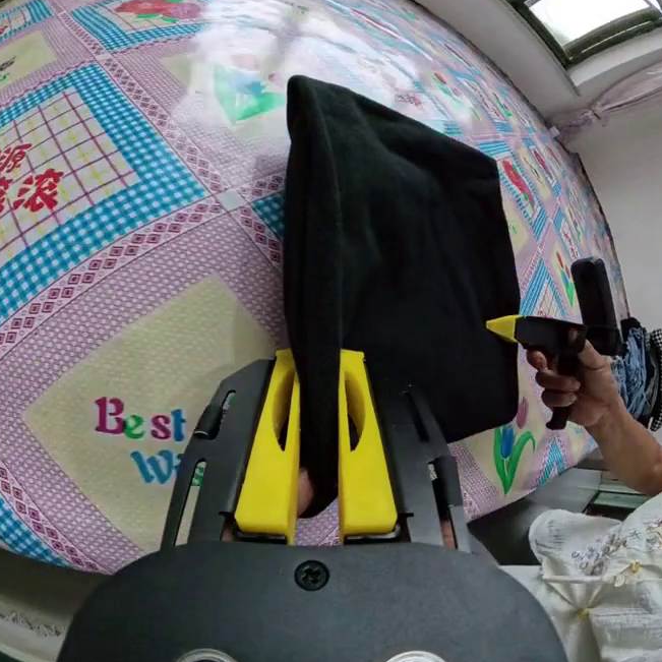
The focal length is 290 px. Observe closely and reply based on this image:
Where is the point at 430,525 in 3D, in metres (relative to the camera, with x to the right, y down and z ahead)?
(0.025, 0.047, 0.057)

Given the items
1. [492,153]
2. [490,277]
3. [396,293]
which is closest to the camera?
[396,293]

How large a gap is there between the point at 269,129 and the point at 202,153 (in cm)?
6.5

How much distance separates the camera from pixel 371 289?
0.213 metres

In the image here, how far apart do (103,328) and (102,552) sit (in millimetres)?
132

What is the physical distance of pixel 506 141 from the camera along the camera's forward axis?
20.50 inches

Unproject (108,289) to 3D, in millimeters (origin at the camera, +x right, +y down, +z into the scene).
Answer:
(-128, -27, 135)

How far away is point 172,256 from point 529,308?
447 millimetres

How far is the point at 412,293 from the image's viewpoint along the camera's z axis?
22.9 cm

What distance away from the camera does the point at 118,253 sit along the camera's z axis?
140 millimetres

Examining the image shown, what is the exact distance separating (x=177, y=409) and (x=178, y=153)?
17.8 cm

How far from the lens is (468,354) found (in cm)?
25.1

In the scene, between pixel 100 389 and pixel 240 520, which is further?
pixel 100 389

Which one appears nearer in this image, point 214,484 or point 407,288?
point 214,484

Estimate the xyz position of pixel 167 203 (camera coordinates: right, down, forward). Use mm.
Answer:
(-106, -85, 160)

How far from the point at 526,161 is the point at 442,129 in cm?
42.7

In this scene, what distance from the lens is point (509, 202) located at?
403 millimetres

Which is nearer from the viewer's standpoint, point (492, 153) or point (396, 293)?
point (396, 293)

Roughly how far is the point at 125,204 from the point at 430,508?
22.0 cm

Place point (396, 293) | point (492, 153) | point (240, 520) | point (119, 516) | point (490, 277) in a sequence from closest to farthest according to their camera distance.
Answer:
1. point (240, 520)
2. point (119, 516)
3. point (396, 293)
4. point (490, 277)
5. point (492, 153)

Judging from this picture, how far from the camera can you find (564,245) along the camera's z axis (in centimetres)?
57.3

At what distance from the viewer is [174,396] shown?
5.60 inches

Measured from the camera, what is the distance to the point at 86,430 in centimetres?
11.4
